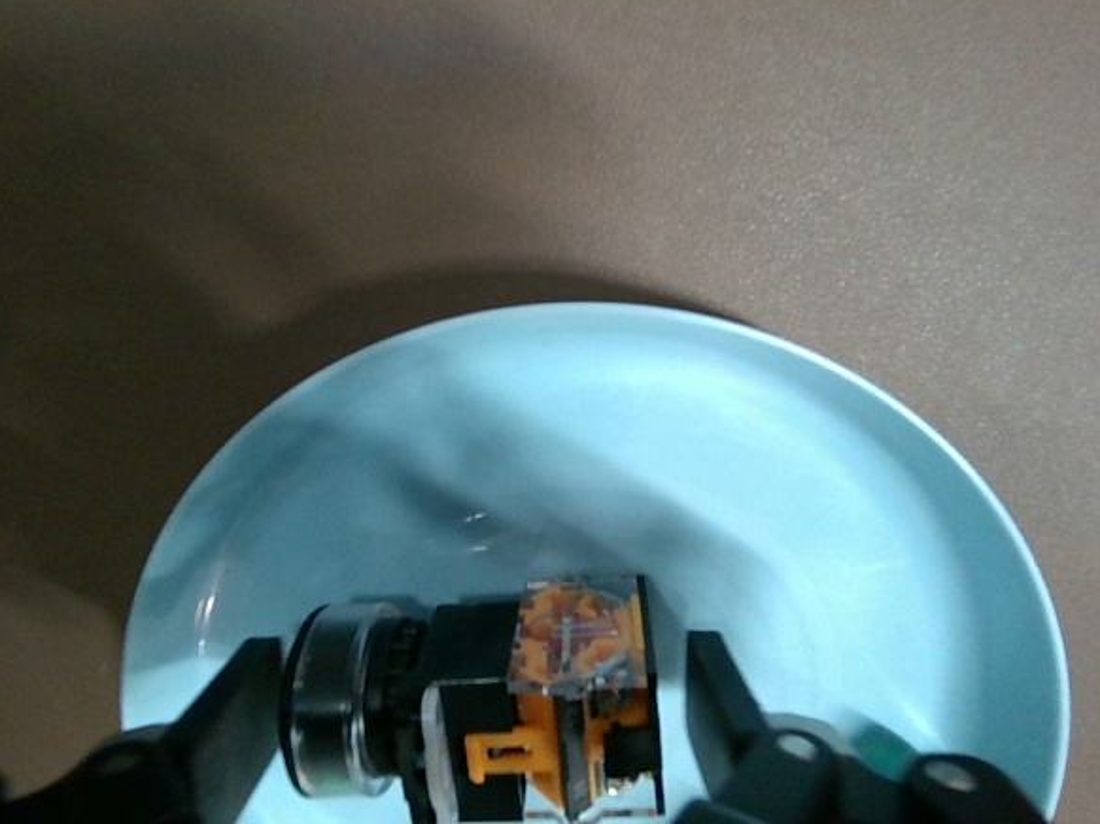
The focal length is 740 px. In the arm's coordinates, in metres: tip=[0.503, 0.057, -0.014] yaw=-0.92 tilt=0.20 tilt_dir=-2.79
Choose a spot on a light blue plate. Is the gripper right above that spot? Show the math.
Light blue plate: pixel (482, 454)
Where the gripper would land: (487, 655)
Gap right in the picture ~ 0.002 m
Gap up in the picture ~ 0.050 m
Picture right, in the arm's axes = (cos(yaw), sin(yaw)) = (cos(-0.92), sin(-0.92)) = (0.606, -0.796)
Picture up, in the arm's axes = (-sin(yaw), cos(yaw)) = (0.796, 0.606)
Move = gap right * picture right + gap up * picture up = 0.002 * (0.606, -0.796) + 0.050 * (0.796, 0.606) = (0.041, 0.029) m
Goal = tip + move = (0.503, 0.057) + (0.041, 0.029) = (0.544, 0.086) m
Distance to move = sqrt(0.041**2 + 0.029**2) = 0.050 m
Lined up (within 0.02 m)? 0.050 >= 0.02, so no
